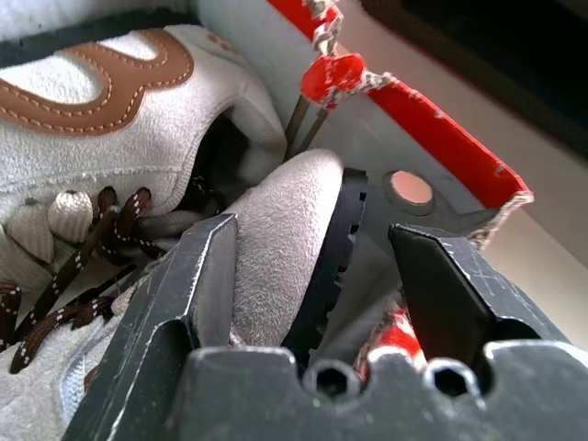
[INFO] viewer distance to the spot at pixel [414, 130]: 12.4 centimetres.
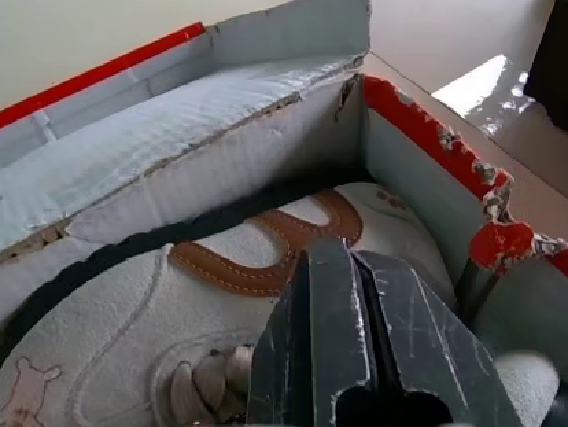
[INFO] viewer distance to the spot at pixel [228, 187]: 18.3 centimetres.
